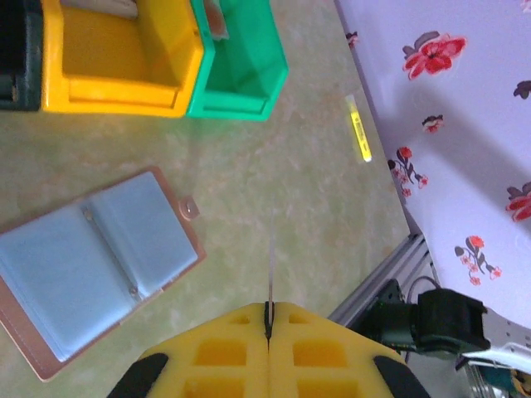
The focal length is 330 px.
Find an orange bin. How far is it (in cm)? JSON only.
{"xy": [109, 64], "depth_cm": 29.8}
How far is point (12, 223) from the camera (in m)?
0.227
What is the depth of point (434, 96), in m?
0.683
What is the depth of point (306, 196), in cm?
47.7
